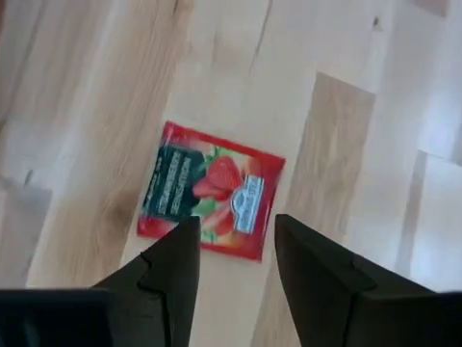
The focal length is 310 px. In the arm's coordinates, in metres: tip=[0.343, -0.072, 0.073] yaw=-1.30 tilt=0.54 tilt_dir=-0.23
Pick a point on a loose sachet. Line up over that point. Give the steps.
Loose sachet: at (210, 204)
Where the gripper would land: (195, 224)
Offset right in the picture: about 0.007 m
Offset up in the picture: about 0.011 m
Picture right, in the arm's axes = (cos(yaw), sin(yaw)) = (cos(-1.30), sin(-1.30)) = (0.267, -0.964)
Picture up, in the arm's axes = (-sin(yaw), cos(yaw)) = (0.964, 0.267)
Move = offset right * picture right + offset up * picture up = 0.007 * (0.267, -0.964) + 0.011 * (0.964, 0.267) = (0.012, -0.004) m
Target = tip + move = (0.343, -0.072) + (0.012, -0.004) = (0.355, -0.076) m
Distance to move = sqrt(0.012^2 + (-0.004)^2) = 0.013 m
Lined up before the move (within 0.02 m)? 0.013 < 0.02, so yes
